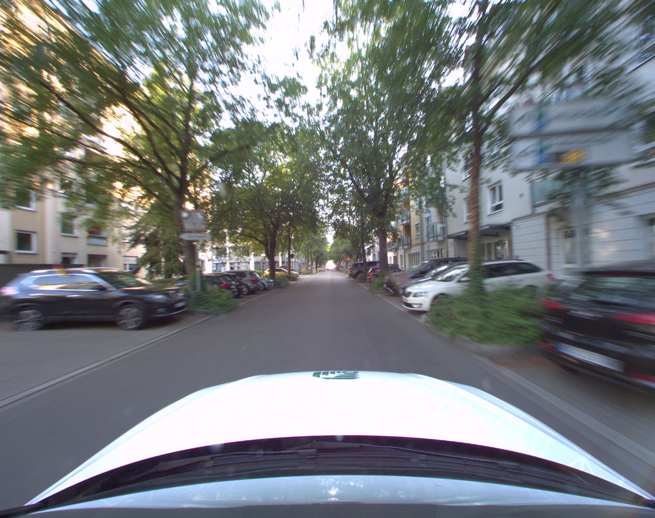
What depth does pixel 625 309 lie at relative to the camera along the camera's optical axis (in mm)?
2746

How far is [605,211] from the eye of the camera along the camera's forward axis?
9149mm

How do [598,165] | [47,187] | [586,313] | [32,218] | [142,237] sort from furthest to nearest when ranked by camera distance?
[142,237] > [32,218] > [47,187] > [598,165] > [586,313]

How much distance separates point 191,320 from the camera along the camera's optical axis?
915 cm

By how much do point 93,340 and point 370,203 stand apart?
1352 centimetres

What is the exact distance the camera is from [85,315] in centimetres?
782

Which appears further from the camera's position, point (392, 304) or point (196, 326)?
point (392, 304)

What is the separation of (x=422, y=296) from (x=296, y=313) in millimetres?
4127

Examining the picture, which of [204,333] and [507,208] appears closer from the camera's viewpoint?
[204,333]

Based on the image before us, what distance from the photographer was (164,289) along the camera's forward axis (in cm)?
839

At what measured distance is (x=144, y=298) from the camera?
25.3ft

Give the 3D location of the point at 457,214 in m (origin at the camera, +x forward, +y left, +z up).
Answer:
(20.00, -9.29, 3.13)

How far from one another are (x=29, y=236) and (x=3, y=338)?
18246 mm

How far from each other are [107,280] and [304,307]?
20.0 feet

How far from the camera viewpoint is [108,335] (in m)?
7.19

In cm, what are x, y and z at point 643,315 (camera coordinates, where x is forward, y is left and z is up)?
(259, -298, -52)

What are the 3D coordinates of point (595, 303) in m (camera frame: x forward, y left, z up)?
(3.01, -2.93, -0.48)

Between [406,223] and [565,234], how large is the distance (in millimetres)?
21837

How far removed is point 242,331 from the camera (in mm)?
7141

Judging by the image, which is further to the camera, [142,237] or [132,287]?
[142,237]

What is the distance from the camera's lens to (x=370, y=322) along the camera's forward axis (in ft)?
25.2

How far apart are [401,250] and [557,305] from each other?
33.6 metres

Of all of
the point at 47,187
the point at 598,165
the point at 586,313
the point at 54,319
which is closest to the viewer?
the point at 586,313
